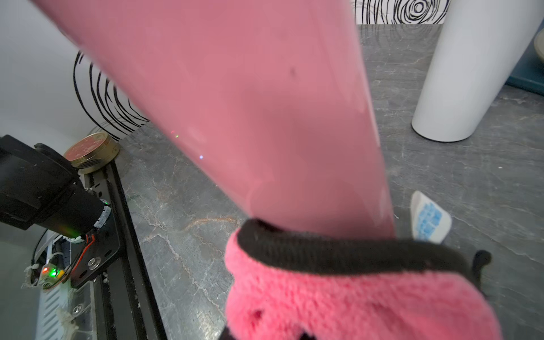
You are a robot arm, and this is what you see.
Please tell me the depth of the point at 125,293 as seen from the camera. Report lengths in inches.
About 9 in.
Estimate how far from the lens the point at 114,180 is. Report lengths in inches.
About 15 in.
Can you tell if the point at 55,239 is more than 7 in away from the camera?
Yes.
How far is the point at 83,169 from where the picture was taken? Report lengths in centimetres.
About 42 cm.
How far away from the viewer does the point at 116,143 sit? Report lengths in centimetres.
About 47 cm.
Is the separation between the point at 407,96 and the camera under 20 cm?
No.
